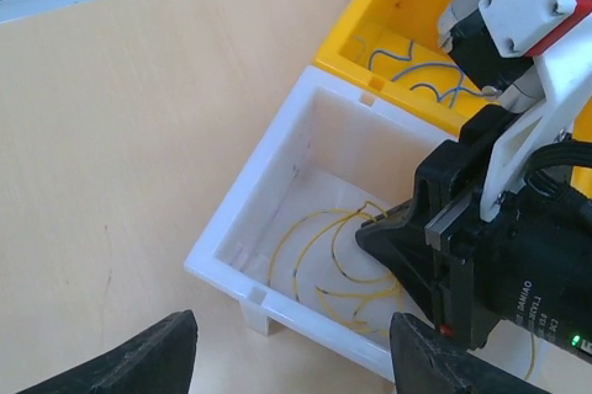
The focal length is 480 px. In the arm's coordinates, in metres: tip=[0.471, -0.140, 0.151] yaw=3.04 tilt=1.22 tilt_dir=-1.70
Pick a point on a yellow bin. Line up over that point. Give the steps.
Yellow bin: pixel (385, 35)
Where the gripper would land: (286, 372)
Gap right in the image ≈ 0.067 m
Gap up in the image ≈ 0.225 m
Image right, in the arm's axes = (cos(yaw), sin(yaw)) = (cos(3.04), sin(3.04)) = (-0.995, 0.101)
Image up, in the arm's axes = (-sin(yaw), cos(yaw)) = (-0.101, -0.995)
Move = gap right × image right + gap up × image up = 0.067 × (-0.995, 0.101) + 0.225 × (-0.101, -0.995) = (-0.089, -0.217) m
Target = tip + move = (0.471, -0.140) + (-0.089, -0.217) = (0.382, -0.357) m
Length of the move = √((-0.089)² + (-0.217)²) = 0.235 m
Lined up before the move (within 0.02 m)? 0.235 ≥ 0.02, so no
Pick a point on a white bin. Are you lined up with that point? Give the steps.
White bin: pixel (338, 148)
Where the gripper would land: (286, 372)
Gap right in the image ≈ 0.029 m
Gap up in the image ≈ 0.120 m
Image right, in the arm's axes = (cos(yaw), sin(yaw)) = (cos(3.04), sin(3.04)) = (-0.995, 0.101)
Image up, in the arm's axes = (-sin(yaw), cos(yaw)) = (-0.101, -0.995)
Move = gap right × image right + gap up × image up = 0.029 × (-0.995, 0.101) + 0.120 × (-0.101, -0.995) = (-0.041, -0.116) m
Target = tip + move = (0.471, -0.140) + (-0.041, -0.116) = (0.430, -0.256) m
Length of the move = √((-0.041)² + (-0.116)²) = 0.123 m
Lined up (within 0.02 m)? 0.123 ≥ 0.02, so no
